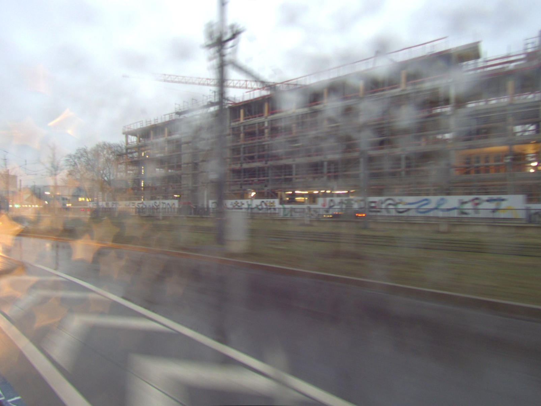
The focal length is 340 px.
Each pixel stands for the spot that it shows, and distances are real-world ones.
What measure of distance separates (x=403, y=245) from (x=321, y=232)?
7106 mm

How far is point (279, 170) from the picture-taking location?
58713 millimetres

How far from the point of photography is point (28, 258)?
31.2 ft

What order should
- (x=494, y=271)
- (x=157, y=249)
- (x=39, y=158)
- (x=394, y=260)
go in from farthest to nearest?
(x=39, y=158)
(x=157, y=249)
(x=394, y=260)
(x=494, y=271)

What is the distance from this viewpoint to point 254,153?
55.0m

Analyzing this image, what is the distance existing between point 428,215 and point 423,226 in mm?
11619

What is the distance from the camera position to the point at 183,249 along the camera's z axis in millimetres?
10235

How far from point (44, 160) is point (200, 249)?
16.7 meters

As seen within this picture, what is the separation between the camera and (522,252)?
1215cm

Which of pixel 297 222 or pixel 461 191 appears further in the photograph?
pixel 461 191

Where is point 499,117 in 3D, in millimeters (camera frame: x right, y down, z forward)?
(23622, -8593, 36022)

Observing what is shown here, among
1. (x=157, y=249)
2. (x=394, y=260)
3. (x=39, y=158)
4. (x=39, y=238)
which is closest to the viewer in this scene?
(x=394, y=260)

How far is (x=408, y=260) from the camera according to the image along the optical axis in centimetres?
893

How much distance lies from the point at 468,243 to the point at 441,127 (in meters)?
36.1

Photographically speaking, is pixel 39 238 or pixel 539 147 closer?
pixel 39 238

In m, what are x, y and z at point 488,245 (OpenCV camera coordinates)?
(8.84, 1.66, 14.18)

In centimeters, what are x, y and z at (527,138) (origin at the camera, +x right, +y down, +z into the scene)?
(2650, -648, 3619)

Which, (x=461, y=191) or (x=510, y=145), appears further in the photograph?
(x=461, y=191)

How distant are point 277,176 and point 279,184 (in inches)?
86.1

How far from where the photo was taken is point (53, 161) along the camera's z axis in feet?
70.6

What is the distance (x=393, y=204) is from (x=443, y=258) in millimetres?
27587

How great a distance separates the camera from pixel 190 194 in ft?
220

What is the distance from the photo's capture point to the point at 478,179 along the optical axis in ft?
127
